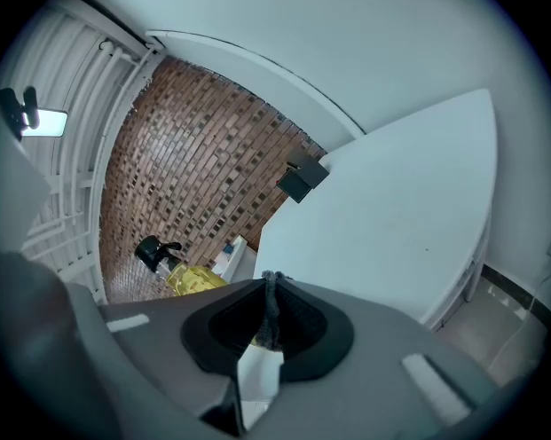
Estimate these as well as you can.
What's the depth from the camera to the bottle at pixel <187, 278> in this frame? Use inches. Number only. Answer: 4.8
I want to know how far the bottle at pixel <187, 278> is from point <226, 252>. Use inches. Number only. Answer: 30.5
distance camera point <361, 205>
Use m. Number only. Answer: 0.196
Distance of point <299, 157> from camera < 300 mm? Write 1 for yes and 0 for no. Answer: 0
